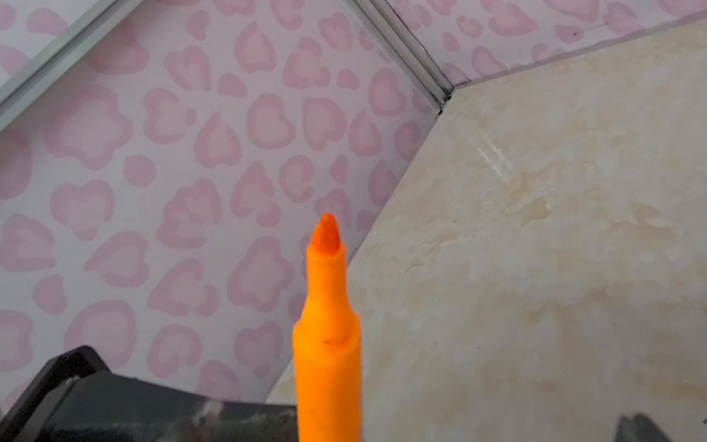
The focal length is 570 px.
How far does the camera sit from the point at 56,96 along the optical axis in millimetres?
651

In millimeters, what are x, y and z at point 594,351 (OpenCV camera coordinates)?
(167, 81, 394)

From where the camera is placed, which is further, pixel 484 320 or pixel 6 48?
pixel 6 48

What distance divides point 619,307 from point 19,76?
59.3 cm

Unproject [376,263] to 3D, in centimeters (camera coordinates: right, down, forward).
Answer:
(3.0, 4.3, 68.4)

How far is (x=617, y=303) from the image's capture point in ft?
1.320

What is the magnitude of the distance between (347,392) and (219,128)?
0.651 m

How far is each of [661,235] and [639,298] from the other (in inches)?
2.00

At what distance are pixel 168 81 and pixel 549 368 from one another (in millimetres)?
536

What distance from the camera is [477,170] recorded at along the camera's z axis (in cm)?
64.4

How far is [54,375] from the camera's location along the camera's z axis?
0.658 feet

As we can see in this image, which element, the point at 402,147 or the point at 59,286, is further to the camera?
the point at 402,147

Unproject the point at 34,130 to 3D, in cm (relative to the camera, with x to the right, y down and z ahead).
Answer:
(-34.1, -9.6, 64.3)

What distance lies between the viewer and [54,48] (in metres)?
0.610

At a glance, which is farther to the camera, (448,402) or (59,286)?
(59,286)

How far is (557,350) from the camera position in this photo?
41.8 cm

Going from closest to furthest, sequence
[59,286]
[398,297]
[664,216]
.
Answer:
[664,216] < [398,297] < [59,286]

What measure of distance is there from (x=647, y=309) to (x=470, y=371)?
0.486ft

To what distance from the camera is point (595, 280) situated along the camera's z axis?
427 mm

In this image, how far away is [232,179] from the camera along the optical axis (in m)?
0.753

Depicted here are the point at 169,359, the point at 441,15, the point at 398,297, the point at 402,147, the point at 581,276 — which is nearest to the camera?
the point at 581,276

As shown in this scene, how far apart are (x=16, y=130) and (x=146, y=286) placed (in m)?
0.211

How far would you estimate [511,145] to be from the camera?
0.624 meters
